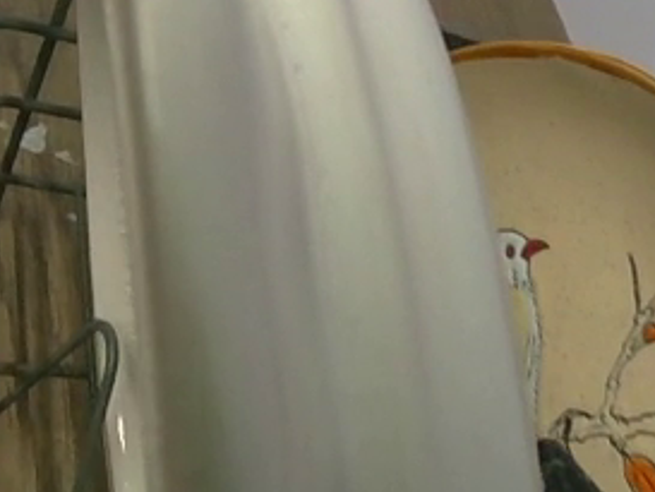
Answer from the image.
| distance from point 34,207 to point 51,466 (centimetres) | 8.8 |
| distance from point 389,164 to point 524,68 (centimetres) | 15.3 |
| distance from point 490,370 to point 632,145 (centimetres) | 13.9 |
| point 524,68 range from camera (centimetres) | 21.1 |
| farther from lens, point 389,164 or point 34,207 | point 34,207 |
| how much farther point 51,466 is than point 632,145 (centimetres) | 8.7 |
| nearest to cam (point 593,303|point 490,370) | point 490,370 |
